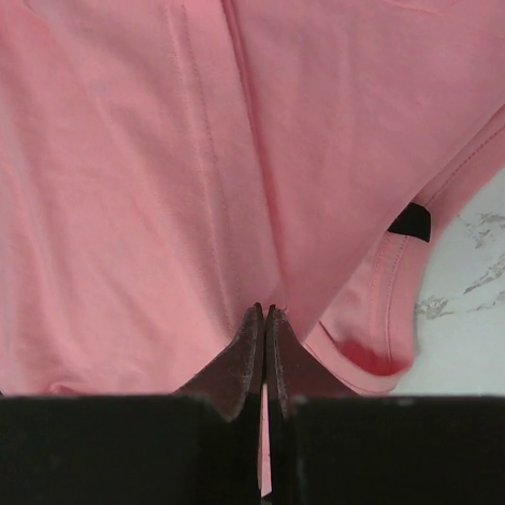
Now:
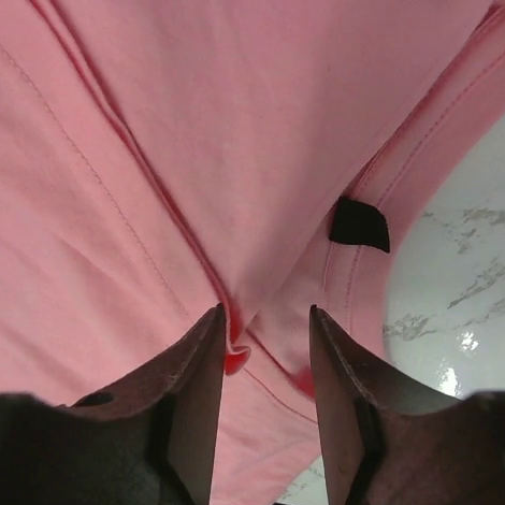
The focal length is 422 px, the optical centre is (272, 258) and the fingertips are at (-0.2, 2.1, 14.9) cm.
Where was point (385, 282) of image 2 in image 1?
[420, 267]
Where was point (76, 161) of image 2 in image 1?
[202, 140]
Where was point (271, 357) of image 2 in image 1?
[323, 327]
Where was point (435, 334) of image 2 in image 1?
[452, 315]
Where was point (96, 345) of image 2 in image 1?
[180, 304]
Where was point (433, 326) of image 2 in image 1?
[451, 308]
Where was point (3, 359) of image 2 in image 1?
[100, 306]
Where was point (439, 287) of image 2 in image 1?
[459, 275]
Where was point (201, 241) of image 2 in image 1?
[285, 229]
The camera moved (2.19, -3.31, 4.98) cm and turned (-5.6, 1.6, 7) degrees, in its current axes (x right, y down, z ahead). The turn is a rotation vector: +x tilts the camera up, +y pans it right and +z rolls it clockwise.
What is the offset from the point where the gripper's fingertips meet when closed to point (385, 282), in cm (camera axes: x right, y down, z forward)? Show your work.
In image 1: (420, 267)
Lens distortion: small
With the camera's turn undone = (420, 267) rotated by (5.6, -1.6, -7) degrees = (405, 209)
Parallax in y = 209 − 282 = -73 px
Pixels from centre = 209 − 258 = -49 px
Depth = (focal length × move down − pixels from centre × move ahead) ÷ parallax = (422 × (-3.31) − (-49) × 4.98) ÷ (-73) = (-1396.82 − (-244.02)) ÷ (-73) = -1152.8 ÷ (-73) = 15.8 cm
Right of the camera = (x − centre x) × depth ÷ focal length = (385 − 272) × 15.8 ÷ 422 = 4.2 cm
Down from the camera = (y − centre y) × depth ÷ focal length = (282 − 258) × 15.8 ÷ 422 = 0.9 cm
Offset = (right, down, depth) − fingertips = (4.2, 0.9, 15.8) − (-0.2, 2.1, 14.9) = (4.4, -1.2, 0.9) cm
Between the fingers? no
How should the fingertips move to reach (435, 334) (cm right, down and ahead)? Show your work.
In image 1: (452, 315)
Lens distortion: small
With the camera's turn undone = (452, 315) rotated by (5.6, -1.6, -7) degrees = (440, 252)
Parallax in y = 252 − 334 = -82 px
Pixels from centre = 252 − 258 = -6 px
Depth = (focal length × move down − pixels from centre × move ahead) ÷ parallax = (422 × (-3.31) − (-6) × 4.98) ÷ (-82) = (-1396.82 − (-29.88)) ÷ (-82) = -1366.94 ÷ (-82) = 16.7 cm
Right of the camera = (x − centre x) × depth ÷ focal length = (435 − 272) × 16.7 ÷ 422 = 6.5 cm
Down from the camera = (y − centre y) × depth ÷ focal length = (334 − 258) × 16.7 ÷ 422 = 3.0 cm
Offset = (right, down, depth) − fingertips = (6.5, 3.0, 16.7) − (-0.2, 2.1, 14.9) = (6.7, 0.9, 1.8) cm
Between the fingers? no
